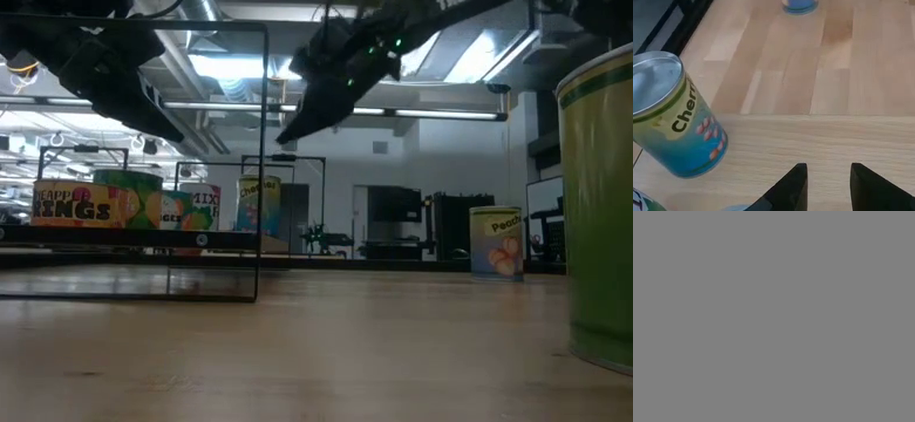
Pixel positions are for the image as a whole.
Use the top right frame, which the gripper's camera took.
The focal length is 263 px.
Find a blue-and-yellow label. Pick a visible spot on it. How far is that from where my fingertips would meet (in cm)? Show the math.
Where the fingertips would meet: pixel (827, 173), depth ~ 11.0 cm
Blue-and-yellow label: pixel (664, 113), depth ~ 18.4 cm
Ahead = object depth - fingertip depth = 18.4 - 11.0 = 7.4 cm
Right of the fingertips ~ -10.8 cm
Down from the fingertips ~ -2.9 cm
Straight-line distance = sqrt(ahead**2 + right**2 + down**2) = sqrt(7.4**2 + (-10.8)**2 + (-2.9)**2) = 13.4 cm
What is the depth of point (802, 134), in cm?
26.5
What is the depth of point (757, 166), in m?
0.250
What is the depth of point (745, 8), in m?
0.504
